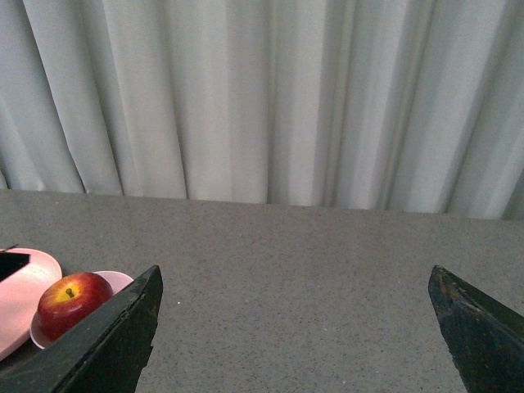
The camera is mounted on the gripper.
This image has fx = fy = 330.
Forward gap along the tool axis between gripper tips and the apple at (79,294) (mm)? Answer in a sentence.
Measured along the approach axis, the fingertips are short of the apple at (79,294) by 183 millimetres.
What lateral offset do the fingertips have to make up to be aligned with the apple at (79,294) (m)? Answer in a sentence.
The lateral move that lines the hand up with the apple at (79,294) is 0.213 metres left.
